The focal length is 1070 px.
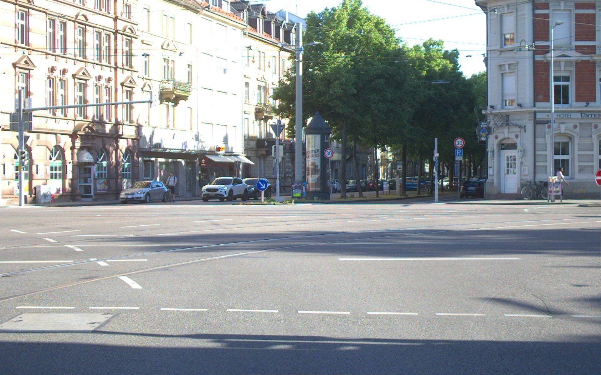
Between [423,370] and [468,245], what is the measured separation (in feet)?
39.8

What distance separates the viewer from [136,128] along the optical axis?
7456cm

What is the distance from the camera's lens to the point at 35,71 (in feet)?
204

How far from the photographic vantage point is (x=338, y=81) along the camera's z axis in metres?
67.6

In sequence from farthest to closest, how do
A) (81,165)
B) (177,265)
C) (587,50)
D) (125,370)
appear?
(81,165), (587,50), (177,265), (125,370)

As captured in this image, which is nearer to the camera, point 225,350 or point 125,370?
point 125,370

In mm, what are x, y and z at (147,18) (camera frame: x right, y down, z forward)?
(-10779, -11780, 76748)

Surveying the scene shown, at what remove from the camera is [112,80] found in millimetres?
71738

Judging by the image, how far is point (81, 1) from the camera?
2649 inches

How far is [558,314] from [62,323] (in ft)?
16.8

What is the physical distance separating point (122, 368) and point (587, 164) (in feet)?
172

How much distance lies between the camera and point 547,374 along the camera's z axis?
7.93 meters

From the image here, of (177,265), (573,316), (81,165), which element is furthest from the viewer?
(81,165)

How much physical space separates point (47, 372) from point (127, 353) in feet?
3.16

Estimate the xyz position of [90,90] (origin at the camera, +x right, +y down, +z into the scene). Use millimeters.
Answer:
(-13463, -6001, 69447)

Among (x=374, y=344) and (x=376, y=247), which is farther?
(x=376, y=247)

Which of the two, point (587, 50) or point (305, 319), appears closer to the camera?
point (305, 319)

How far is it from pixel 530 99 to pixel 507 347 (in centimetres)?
5039

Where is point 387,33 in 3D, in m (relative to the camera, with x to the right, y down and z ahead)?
(5.68, -9.46, 68.00)

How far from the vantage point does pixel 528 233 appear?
917 inches

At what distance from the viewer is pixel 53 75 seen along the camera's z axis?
209 ft

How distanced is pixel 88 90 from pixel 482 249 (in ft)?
173

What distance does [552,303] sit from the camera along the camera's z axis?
12027 mm
